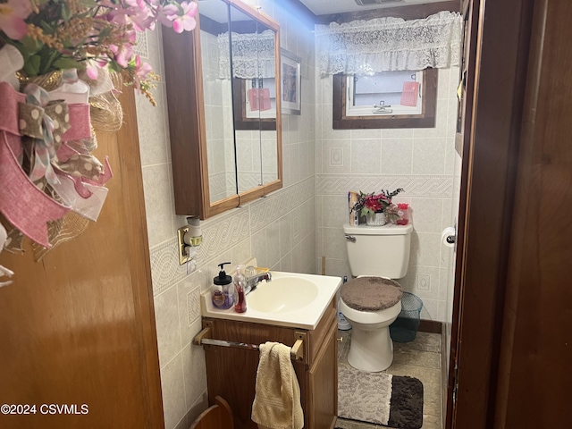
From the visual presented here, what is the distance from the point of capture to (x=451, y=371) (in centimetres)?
97

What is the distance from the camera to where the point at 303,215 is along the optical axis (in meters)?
3.00

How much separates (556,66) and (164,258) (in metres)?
1.20

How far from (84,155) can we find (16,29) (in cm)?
20

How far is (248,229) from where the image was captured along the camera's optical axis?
2068 mm

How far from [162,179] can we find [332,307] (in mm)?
1037

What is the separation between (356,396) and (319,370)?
0.87m

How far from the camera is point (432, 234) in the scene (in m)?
3.12

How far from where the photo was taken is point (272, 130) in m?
2.17

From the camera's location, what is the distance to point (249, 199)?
1.88 metres

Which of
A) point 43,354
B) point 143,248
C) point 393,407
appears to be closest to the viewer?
point 43,354

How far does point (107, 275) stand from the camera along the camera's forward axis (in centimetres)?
112

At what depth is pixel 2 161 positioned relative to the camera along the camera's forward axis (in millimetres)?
512

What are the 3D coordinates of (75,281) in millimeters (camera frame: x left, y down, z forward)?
(485, 155, 1017)

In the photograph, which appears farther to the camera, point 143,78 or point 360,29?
point 360,29

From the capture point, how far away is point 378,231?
2992mm

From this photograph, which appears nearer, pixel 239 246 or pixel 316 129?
pixel 239 246

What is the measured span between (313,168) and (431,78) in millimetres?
992

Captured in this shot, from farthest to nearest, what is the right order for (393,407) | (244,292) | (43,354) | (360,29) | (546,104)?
(360,29), (393,407), (244,292), (43,354), (546,104)

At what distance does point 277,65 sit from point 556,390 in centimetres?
185

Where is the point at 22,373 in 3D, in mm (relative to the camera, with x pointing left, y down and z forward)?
(530, 319, 889)

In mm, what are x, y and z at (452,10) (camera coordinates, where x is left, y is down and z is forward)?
(-1046, -1281, 2770)

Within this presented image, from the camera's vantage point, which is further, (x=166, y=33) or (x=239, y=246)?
(x=239, y=246)
